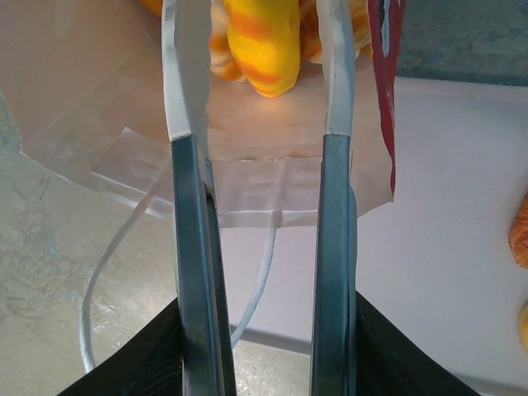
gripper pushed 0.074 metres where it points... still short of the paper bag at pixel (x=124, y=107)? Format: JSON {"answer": true}
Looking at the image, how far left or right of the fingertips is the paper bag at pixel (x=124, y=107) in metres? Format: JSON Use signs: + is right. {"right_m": -0.099}
